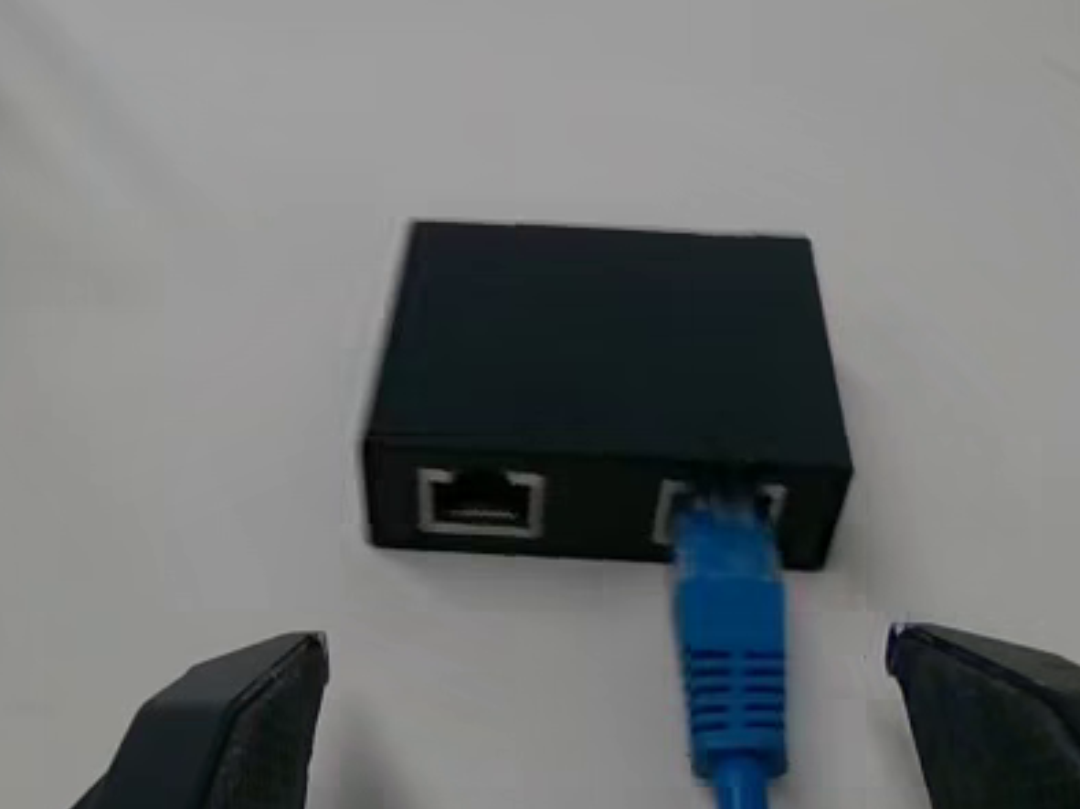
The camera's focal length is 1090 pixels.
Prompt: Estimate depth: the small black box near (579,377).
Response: 12.6 cm

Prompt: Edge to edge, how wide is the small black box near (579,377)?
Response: 5.3 cm

